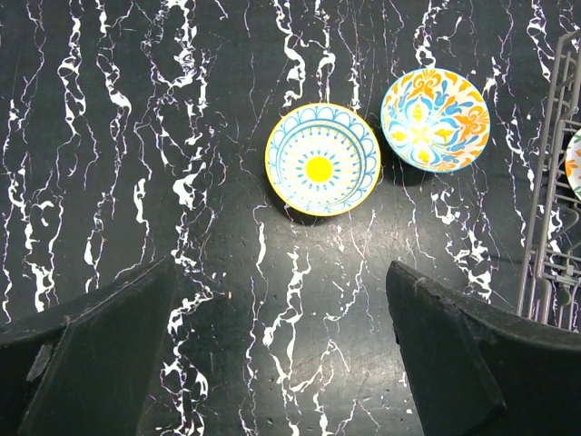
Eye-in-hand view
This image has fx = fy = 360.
Input: Judging by the image, how wide do you think the leaf-painted bowl near x=321, y=158 is (centimetres)?
Output: about 12.1 cm
